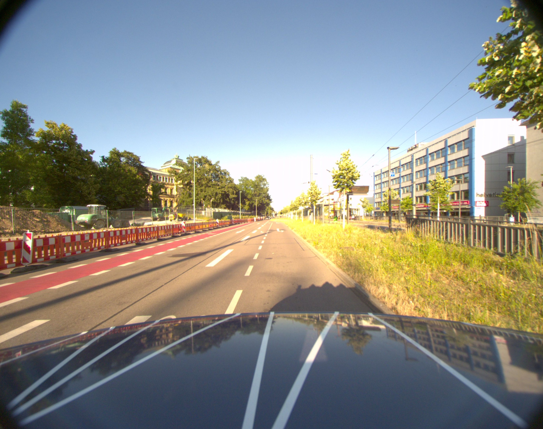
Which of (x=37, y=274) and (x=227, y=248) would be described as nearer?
(x=37, y=274)

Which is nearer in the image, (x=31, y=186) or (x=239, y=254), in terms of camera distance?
(x=239, y=254)

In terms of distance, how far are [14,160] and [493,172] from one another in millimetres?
78297

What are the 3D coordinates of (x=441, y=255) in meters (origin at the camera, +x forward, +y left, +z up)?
(5.55, -4.92, -1.14)

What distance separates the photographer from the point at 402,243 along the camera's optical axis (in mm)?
7774

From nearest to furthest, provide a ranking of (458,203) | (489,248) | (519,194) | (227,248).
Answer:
(489,248), (227,248), (519,194), (458,203)

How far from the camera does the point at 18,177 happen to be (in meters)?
27.2

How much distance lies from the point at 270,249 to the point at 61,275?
746 centimetres

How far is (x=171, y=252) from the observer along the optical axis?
970cm

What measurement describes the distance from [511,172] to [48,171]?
80026 mm

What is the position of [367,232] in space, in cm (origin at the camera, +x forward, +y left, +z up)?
(1157, -578, -95)

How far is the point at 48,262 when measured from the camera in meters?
7.27

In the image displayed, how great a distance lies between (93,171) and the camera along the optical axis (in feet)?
120

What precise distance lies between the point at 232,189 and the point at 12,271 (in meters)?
63.0

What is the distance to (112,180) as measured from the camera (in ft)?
128

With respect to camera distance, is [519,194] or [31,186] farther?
[31,186]

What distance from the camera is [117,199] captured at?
38595 mm

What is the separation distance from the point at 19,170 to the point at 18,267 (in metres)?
38.5

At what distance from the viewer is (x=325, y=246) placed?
9.20 m

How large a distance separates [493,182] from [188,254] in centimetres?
5326

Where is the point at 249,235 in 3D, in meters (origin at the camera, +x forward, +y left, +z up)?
(16.20, 1.99, -1.62)

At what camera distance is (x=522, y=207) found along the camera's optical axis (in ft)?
81.8

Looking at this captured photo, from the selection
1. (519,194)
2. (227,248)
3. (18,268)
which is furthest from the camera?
(519,194)
